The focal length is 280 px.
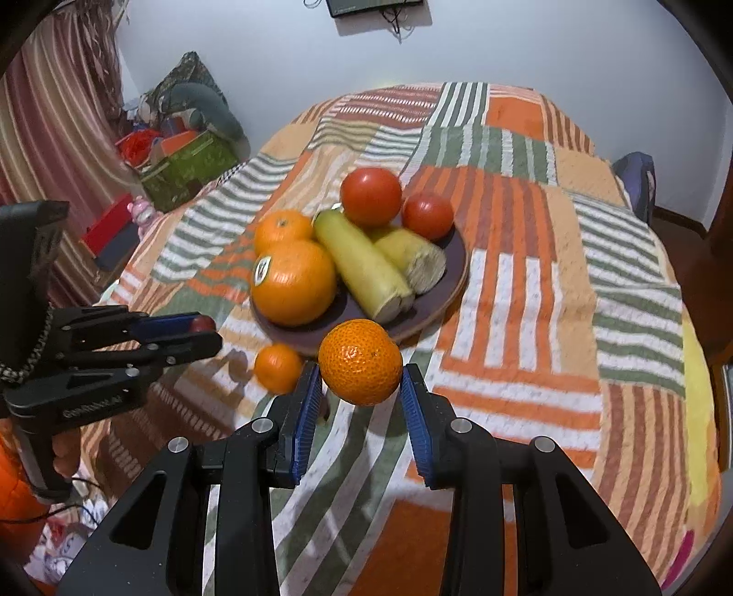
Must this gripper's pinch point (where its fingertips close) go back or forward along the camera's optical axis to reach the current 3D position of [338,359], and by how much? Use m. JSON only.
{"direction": "back", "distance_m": 0.022}

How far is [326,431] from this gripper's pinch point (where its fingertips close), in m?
0.056

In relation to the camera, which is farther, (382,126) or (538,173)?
(382,126)

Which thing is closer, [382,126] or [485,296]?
[485,296]

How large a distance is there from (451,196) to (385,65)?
1122 mm

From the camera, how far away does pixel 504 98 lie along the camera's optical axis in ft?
1.357

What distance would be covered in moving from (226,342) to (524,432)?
0.761 feet

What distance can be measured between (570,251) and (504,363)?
0.139m

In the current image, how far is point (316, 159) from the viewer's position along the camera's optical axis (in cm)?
40.4

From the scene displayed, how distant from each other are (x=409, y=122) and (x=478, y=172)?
206 millimetres

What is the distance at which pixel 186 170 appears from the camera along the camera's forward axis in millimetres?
1158

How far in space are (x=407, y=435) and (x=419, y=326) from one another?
0.224 ft

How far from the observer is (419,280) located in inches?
7.84

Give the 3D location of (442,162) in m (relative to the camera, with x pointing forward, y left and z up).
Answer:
(0.359, -0.121, 0.203)

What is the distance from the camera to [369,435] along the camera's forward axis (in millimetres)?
152

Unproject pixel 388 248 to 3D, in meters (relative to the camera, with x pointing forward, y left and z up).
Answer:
(0.206, -0.022, 0.041)

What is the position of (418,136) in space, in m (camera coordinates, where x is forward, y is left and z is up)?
(0.407, -0.101, 0.279)

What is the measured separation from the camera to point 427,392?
0.314ft

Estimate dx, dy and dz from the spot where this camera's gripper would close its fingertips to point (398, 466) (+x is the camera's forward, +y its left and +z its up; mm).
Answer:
(6, -21, -52)

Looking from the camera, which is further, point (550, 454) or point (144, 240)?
point (144, 240)

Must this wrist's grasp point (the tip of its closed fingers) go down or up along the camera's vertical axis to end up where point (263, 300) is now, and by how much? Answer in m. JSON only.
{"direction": "up", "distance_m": 0.039}

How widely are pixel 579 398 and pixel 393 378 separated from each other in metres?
0.128

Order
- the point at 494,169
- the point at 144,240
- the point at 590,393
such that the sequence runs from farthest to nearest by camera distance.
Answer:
the point at 144,240, the point at 494,169, the point at 590,393

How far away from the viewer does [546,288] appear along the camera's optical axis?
18.3 cm

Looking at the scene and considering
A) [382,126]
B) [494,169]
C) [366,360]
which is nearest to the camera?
[366,360]

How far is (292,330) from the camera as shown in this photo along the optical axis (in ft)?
0.697

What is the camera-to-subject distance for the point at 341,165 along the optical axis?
0.365m
